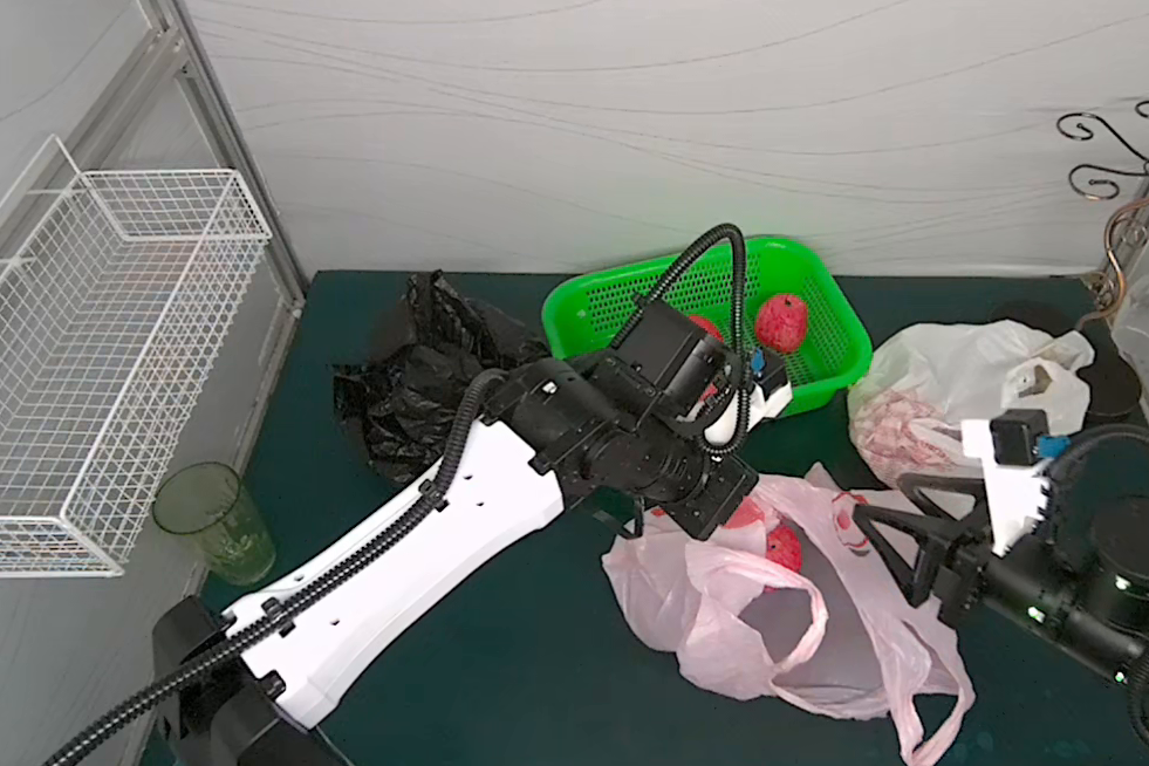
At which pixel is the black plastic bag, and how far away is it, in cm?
(437, 356), 97.6 cm
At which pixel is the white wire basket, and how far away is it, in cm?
(31, 403), 70.4 cm
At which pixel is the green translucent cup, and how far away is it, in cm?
(199, 500), 85.8 cm
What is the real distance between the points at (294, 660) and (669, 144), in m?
0.831
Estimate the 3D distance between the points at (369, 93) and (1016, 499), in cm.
87.1
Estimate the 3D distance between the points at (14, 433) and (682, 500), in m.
0.537
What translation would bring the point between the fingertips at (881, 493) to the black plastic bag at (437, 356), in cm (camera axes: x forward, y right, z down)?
32.6, -42.7, -10.6
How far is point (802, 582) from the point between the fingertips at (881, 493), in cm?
9.1
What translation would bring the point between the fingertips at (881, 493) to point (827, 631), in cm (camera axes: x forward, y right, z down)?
-4.6, -4.9, 9.1
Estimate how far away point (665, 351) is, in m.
0.559
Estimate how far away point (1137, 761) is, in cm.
48.8
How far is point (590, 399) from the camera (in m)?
0.518
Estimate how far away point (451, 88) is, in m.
1.045
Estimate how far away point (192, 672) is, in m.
0.399
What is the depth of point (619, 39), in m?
0.974
